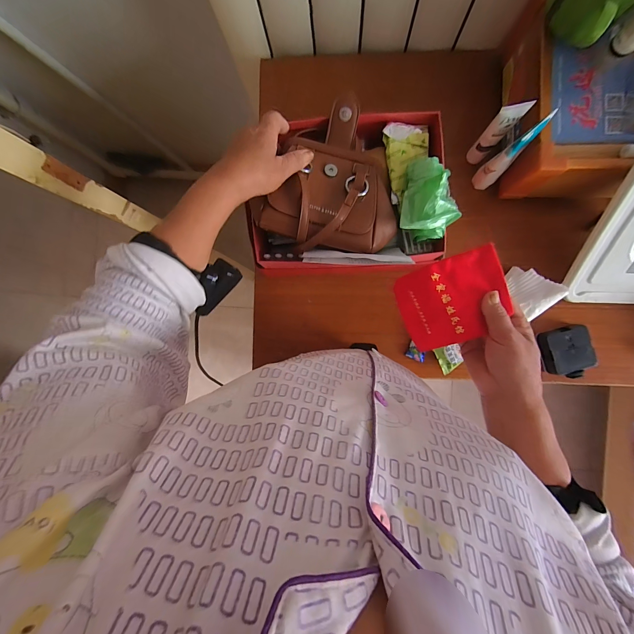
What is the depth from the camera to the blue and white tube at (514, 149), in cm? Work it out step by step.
Edge pixels: (556, 108), (475, 189)
Real size across the line of sight ~ 17.7 cm
Size in pixels = sqrt((556 - 475)**2 + (189 - 108)**2) = 115 px
Focal length ~ 290 px
Distance = focal length * real size / size in pixels = 290 * 17.7 / 115 = 44.6 cm
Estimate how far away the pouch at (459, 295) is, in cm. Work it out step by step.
Edge pixels: (402, 319), (506, 282)
Real size across the line of sight ~ 13.0 cm
Size in pixels = sqrt((506 - 402)**2 + (319 - 282)**2) = 110 px
Distance = focal length * real size / size in pixels = 290 * 13.0 / 110 = 34.3 cm
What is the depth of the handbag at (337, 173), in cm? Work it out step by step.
Edge pixels: (345, 96), (344, 252)
Real size across the line of sight ~ 21.9 cm
Size in pixels = sqrt((345 - 344)**2 + (252 - 96)**2) = 156 px
Distance = focal length * real size / size in pixels = 290 * 21.9 / 156 = 40.7 cm
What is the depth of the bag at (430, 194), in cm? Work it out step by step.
Edge pixels: (430, 157), (430, 239)
Real size across the line of sight ~ 11.4 cm
Size in pixels = 239 - 157 = 82 px
Distance = focal length * real size / size in pixels = 290 * 11.4 / 82 = 40.3 cm
